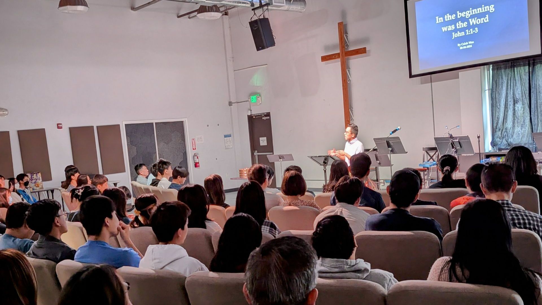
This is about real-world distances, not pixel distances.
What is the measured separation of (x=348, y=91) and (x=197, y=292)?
337 inches

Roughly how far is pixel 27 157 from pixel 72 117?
1.24 m

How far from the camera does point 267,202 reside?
4.20 meters

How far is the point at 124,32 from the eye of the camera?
1049cm

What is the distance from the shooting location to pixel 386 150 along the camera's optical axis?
26.0 feet

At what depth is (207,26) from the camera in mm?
11922

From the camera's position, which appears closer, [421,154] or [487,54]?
[487,54]

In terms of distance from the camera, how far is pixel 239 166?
40.6 feet

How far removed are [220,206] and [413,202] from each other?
73.5 inches

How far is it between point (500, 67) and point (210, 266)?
7308 mm

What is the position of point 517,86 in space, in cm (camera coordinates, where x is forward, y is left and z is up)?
(761, -420, 112)

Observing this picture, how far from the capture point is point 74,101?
9742mm

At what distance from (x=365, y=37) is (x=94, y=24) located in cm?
601

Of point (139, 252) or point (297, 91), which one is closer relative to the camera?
point (139, 252)

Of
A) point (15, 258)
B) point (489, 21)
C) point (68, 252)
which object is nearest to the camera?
point (15, 258)

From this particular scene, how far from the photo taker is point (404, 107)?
9.09 meters

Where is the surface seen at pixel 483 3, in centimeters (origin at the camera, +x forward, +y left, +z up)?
(733, -349, 244)

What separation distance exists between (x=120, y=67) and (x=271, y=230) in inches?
335

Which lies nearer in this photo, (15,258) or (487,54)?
(15,258)

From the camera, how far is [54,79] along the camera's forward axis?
9500mm

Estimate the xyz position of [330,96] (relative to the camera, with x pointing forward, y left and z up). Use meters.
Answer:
(10.28, -1.37, 1.28)

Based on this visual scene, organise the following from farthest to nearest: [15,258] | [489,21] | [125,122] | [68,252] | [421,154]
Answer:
[125,122] > [421,154] > [489,21] > [68,252] > [15,258]

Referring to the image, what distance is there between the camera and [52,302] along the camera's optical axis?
8.17 feet
